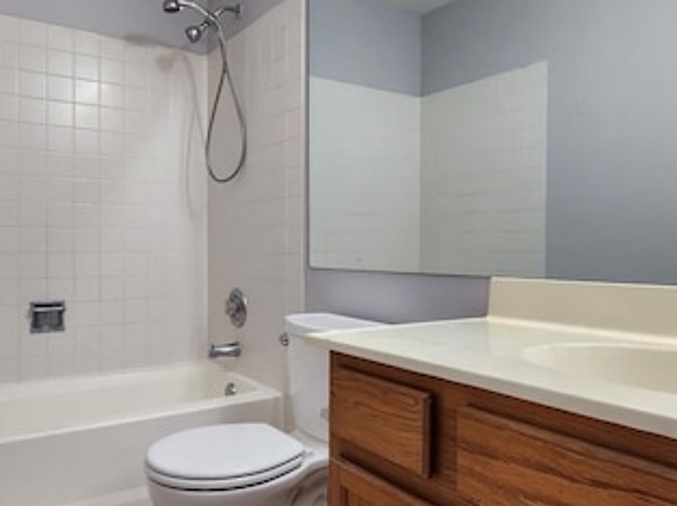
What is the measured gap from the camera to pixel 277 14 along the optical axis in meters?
2.14

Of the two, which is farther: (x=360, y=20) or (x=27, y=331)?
(x=27, y=331)

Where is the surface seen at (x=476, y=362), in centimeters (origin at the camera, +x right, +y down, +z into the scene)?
(19, 16, 82)

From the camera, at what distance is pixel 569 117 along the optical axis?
1336 mm

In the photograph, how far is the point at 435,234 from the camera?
5.31ft

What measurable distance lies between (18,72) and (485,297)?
6.51 ft

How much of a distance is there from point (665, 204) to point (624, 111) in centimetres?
22

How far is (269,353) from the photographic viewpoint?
2210mm

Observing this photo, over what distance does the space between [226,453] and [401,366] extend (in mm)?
738

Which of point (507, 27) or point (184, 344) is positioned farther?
point (184, 344)

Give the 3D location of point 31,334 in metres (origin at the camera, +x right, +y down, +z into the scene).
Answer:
(-1.25, 0.33, 2.21)

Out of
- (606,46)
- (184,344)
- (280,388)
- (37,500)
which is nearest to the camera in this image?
(606,46)

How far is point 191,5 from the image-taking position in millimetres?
2352

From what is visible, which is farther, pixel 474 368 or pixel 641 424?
pixel 474 368

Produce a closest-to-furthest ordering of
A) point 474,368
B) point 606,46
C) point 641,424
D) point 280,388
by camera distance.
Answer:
point 641,424, point 474,368, point 606,46, point 280,388

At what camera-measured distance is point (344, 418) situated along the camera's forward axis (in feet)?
3.32

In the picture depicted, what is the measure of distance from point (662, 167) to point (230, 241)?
67.5 inches

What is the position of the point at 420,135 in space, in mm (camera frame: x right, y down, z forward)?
(232, -344, 1678)

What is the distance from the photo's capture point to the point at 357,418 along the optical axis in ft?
3.20

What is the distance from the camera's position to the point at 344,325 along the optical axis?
1.70 m

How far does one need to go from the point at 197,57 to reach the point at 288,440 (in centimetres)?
188

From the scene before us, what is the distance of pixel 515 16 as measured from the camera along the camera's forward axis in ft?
4.73

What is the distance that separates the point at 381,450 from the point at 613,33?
3.28 ft
